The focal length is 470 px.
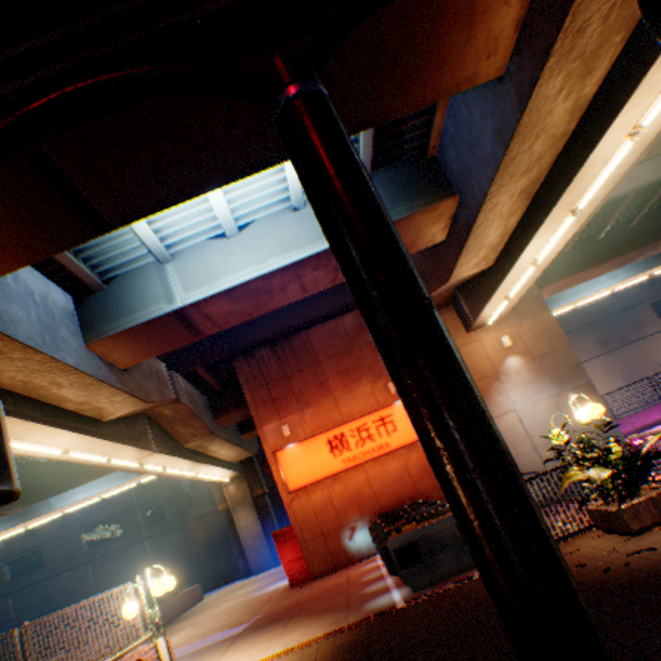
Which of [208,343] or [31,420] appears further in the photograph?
[208,343]

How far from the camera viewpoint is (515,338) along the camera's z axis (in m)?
18.7

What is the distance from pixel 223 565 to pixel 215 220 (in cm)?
3575

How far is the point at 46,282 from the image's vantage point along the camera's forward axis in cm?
1049

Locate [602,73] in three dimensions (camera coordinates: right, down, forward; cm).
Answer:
(444, -416, 856)

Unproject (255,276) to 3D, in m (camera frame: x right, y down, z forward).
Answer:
(-1.83, -1.25, 11.53)

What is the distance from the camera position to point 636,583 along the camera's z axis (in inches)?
211

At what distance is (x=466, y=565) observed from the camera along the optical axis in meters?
8.97

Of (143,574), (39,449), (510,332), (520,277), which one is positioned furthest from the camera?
(143,574)

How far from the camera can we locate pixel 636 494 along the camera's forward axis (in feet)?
25.2

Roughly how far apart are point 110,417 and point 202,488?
2995cm

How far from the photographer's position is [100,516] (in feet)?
132

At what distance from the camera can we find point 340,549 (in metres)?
16.2

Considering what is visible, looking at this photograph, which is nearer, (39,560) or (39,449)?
(39,449)

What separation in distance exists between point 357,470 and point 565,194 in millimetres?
11042

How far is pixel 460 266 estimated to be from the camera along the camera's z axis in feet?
45.4

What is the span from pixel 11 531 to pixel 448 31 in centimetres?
3197

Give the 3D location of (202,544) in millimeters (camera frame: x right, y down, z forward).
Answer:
(-11436, 19131, 39865)

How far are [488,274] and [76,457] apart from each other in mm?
13786

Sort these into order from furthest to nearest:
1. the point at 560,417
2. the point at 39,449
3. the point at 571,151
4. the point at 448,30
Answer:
the point at 560,417
the point at 39,449
the point at 571,151
the point at 448,30

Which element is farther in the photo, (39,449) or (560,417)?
(560,417)

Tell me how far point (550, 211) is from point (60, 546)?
151ft

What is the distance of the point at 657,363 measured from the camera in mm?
43326
